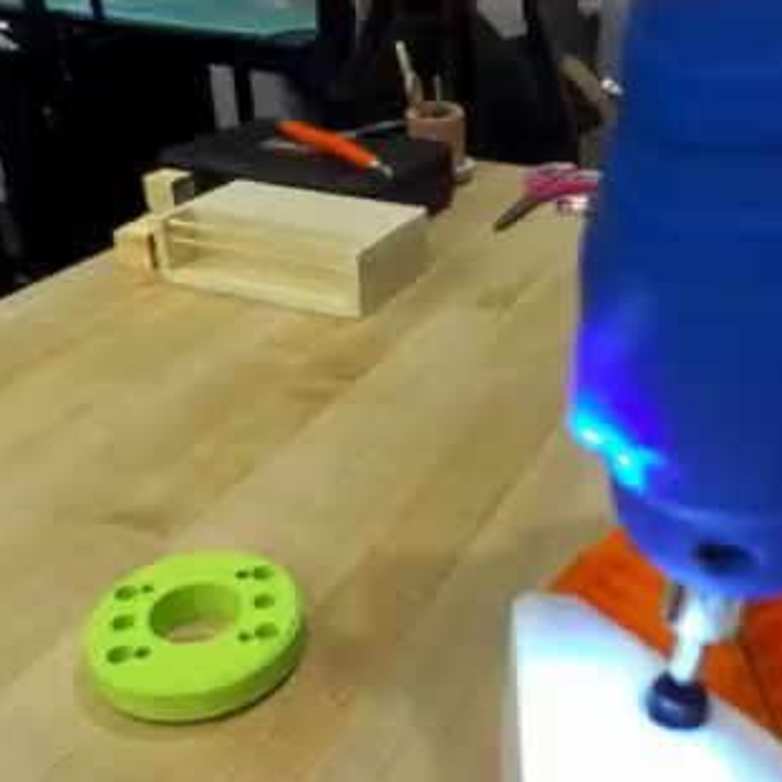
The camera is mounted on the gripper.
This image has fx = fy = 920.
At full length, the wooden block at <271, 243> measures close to 21.1 centimeters.
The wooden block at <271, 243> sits 70.2 centimeters from the camera.
